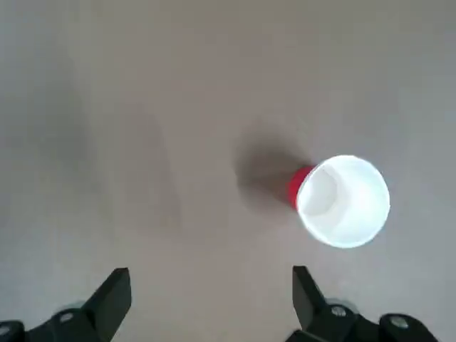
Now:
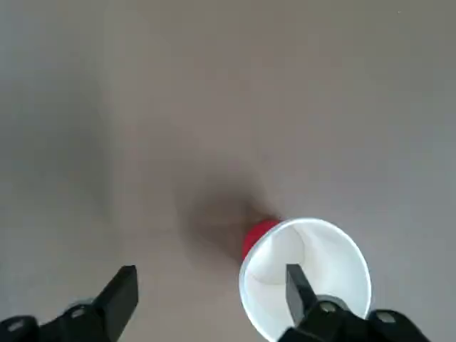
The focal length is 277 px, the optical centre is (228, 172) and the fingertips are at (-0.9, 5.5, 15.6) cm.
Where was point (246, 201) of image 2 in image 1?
[284, 152]
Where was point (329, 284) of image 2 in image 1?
[356, 210]
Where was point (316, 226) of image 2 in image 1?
[343, 163]
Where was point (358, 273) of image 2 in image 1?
[379, 194]
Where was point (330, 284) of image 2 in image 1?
[357, 210]
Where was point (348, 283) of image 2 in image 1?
[371, 205]
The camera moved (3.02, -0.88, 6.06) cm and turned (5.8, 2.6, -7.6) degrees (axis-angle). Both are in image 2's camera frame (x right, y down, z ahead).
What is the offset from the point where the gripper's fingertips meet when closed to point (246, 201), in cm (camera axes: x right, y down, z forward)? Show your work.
Same point in image 1: (284, 152)
Lens distortion: small
Corrected for the turn = (284, 152) rotated by (-5.8, -2.6, 7.6) degrees = (271, 187)
Shift in x = 271 - 246 = 25 px
Pixels from centre = 271 - 228 = 43 px
Depth = (focal length * move right - pixels from centre * move ahead) / shift = (277 * 3.02 - 43 * 6.06) / 25 = (836.54 - 260.58) / 25 = 575.96 / 25 = 23.0 cm
Right of the camera = (x - centre x) * depth / focal length = (246 - 228) * 23.0 / 277 = 1.5 cm
Down from the camera = (y - centre y) * depth / focal length = (201 - 172) * 23.0 / 277 = 2.4 cm
Offset = (right, down, depth) - fingertips = (1.5, 2.4, 23.0) - (-0.9, 5.5, 15.6) = (2.4, -3.1, 7.4) cm
Between the fingers? no
